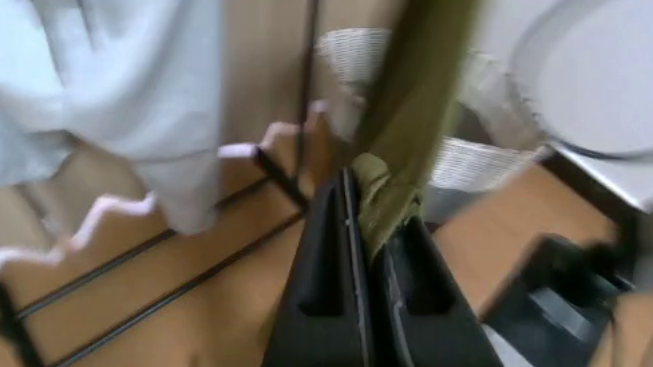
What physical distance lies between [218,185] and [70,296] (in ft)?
1.823

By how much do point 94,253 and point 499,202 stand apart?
1.166 meters

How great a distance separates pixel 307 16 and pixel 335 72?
0.812ft

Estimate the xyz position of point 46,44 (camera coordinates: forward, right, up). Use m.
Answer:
(0.539, -0.342, 0.169)

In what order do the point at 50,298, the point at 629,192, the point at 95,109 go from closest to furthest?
the point at 95,109 → the point at 50,298 → the point at 629,192

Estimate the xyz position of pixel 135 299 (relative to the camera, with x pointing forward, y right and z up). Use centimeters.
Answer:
(105.3, -46.4, -28.2)

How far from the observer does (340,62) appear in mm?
1125

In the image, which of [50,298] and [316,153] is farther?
[316,153]

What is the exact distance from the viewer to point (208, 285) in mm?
1101

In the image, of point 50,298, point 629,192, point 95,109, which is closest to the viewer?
point 95,109

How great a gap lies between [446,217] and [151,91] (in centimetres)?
69.7

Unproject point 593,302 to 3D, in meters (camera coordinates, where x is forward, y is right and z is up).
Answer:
(0.573, 0.354, -0.157)

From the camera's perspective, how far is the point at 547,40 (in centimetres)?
135.6

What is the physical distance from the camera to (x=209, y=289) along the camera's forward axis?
1.095 m

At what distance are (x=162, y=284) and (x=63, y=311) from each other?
0.740 feet

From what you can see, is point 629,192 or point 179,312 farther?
point 629,192

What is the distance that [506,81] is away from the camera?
1.037m

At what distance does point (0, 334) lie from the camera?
2.766 feet

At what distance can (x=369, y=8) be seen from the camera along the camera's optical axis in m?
1.291

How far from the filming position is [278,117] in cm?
136.4

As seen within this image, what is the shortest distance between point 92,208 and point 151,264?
8.75 inches

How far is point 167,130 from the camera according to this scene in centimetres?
59.5
